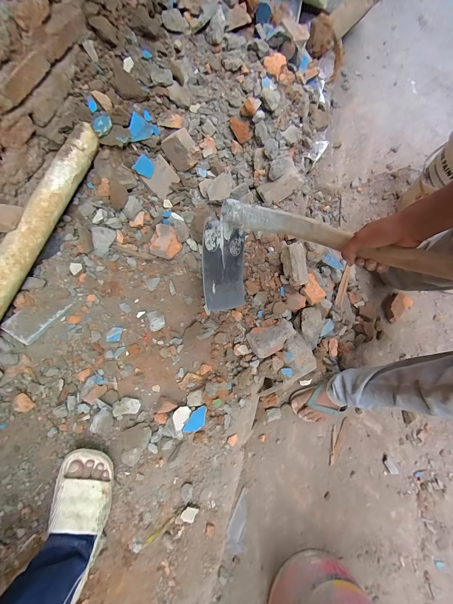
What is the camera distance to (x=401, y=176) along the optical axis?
110.6 centimetres

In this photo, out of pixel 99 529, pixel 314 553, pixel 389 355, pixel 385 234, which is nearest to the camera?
pixel 385 234

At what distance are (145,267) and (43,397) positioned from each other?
0.458 m

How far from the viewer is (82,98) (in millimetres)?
711

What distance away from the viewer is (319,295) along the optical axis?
2.365 ft

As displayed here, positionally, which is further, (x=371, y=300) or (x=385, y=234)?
(x=371, y=300)

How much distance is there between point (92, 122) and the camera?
2.329 feet

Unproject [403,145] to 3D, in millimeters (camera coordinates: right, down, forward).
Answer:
(897, -792, 1165)

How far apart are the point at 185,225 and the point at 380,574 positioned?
47.25 inches

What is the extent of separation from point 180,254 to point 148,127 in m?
0.386

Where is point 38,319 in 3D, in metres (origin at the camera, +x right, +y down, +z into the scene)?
(-0.512, 0.047, 0.699)

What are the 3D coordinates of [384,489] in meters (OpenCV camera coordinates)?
(0.504, 0.594, 0.761)

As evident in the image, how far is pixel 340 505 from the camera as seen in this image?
75.1 cm

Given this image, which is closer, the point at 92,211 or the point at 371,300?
the point at 92,211

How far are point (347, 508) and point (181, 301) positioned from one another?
2.712 feet

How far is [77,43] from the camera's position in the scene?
67.7 cm

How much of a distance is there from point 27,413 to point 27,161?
67.1 cm

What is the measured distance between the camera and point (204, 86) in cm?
82.6

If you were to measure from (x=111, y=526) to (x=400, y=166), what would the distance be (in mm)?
1745

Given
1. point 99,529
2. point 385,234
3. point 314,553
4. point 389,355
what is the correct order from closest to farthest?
point 385,234, point 99,529, point 314,553, point 389,355

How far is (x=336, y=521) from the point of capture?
73.8 centimetres

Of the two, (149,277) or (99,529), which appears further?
(149,277)

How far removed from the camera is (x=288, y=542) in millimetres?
730
